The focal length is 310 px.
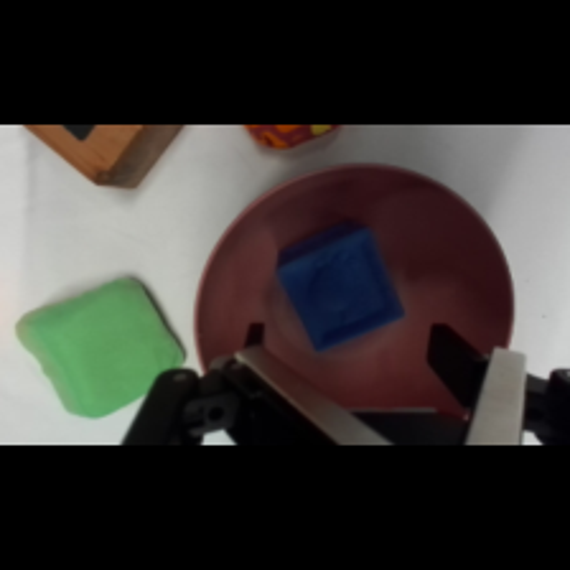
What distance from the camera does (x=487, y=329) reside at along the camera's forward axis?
0.599ft

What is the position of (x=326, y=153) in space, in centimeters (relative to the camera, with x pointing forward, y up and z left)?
(20.6, 9.0, -2.7)

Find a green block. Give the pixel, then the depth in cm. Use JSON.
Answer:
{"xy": [100, 347], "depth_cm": 19.5}

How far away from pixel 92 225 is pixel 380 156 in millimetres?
203

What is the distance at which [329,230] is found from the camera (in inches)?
7.94

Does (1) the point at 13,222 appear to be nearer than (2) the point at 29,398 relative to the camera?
Yes

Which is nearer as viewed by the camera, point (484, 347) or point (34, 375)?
point (484, 347)

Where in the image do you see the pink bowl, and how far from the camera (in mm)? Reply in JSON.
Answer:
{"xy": [472, 243], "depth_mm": 170}

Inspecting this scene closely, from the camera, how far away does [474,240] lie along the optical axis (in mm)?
168

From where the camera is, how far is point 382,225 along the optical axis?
0.203 metres

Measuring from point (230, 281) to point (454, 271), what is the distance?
14.0cm

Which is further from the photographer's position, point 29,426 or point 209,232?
point 29,426

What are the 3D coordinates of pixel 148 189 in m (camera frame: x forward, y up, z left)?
(0.210, 0.068, 0.093)

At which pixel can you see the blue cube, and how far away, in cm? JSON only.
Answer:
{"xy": [339, 286], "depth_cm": 16.8}

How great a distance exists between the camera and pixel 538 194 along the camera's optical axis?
0.214 meters

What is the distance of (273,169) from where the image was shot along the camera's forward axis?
20.8 centimetres

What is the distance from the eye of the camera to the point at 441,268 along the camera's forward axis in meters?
0.199

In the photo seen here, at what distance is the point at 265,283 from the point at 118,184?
111 mm

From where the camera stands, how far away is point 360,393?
0.232 m
